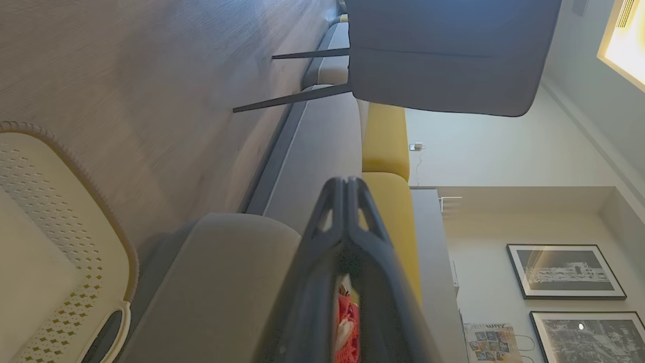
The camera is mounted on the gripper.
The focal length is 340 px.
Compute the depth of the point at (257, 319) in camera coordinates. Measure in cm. approx. 56.0 cm
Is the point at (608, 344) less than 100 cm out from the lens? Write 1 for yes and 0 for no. 0
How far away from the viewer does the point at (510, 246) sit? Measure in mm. approx. 2319 mm
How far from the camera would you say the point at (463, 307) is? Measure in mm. approx. 2052 mm
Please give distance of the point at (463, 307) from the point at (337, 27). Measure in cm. approx. 220.3 cm
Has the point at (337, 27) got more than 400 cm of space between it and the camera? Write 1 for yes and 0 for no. 0
